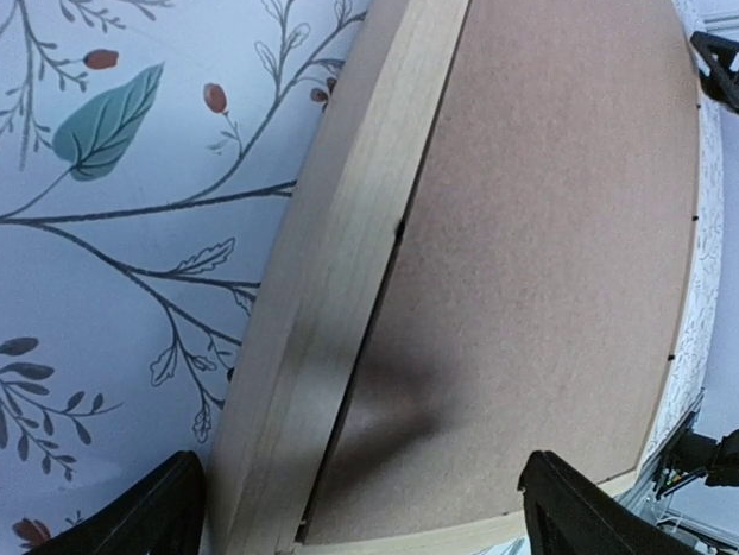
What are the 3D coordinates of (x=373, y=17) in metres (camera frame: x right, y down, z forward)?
(0.002, -0.077, 0.103)

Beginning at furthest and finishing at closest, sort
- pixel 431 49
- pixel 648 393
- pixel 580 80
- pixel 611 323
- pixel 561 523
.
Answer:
pixel 648 393, pixel 611 323, pixel 580 80, pixel 431 49, pixel 561 523

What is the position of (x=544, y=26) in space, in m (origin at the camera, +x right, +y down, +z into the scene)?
(0.074, -0.105, 0.137)

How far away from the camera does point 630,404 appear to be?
9.11 inches

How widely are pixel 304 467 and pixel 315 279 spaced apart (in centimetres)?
4.8

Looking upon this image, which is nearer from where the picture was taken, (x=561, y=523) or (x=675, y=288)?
(x=561, y=523)

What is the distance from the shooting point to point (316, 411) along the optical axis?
0.093 m

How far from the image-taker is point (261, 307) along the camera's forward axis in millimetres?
97

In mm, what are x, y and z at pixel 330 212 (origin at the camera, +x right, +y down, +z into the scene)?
(-8, -14, 87)

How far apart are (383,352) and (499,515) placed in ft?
0.365

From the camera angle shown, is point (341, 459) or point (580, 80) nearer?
point (341, 459)

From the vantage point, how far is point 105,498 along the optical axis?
0.266 ft

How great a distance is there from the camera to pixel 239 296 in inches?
3.88

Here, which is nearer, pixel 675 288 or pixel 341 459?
pixel 341 459

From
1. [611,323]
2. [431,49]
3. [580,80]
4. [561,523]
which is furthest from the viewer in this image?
[611,323]

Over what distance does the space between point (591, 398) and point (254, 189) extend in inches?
7.67

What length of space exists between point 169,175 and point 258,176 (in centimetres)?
2.3

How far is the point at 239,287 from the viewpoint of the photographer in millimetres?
98

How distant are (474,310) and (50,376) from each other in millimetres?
122

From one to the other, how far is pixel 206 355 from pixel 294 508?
0.153ft

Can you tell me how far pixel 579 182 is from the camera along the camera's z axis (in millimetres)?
154

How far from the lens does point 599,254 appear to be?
17.2 cm

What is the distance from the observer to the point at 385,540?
0.122 metres
